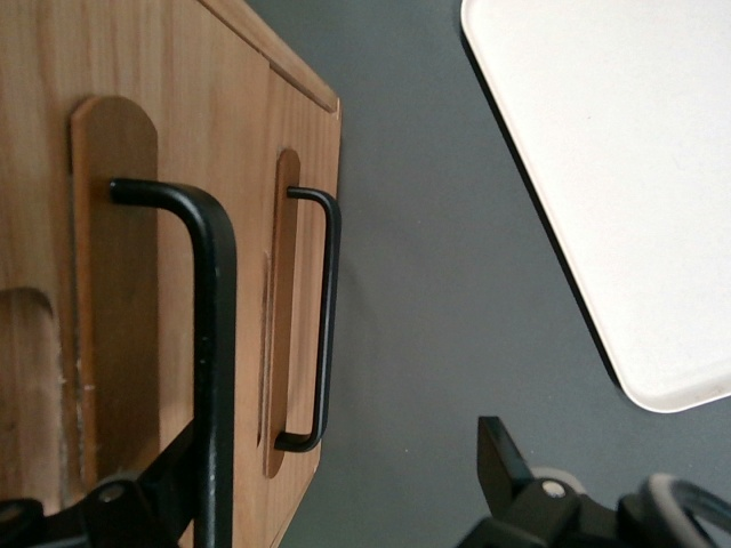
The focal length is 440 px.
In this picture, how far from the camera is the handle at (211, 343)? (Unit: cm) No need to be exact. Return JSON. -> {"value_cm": 12}
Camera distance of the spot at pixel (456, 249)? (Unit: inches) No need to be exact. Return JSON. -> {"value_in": 15}
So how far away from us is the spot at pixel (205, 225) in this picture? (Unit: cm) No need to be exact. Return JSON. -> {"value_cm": 12}
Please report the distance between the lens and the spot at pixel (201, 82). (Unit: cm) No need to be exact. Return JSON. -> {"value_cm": 18}
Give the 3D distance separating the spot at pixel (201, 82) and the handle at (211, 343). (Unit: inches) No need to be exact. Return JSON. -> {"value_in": 4}
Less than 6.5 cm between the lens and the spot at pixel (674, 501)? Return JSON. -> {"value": false}
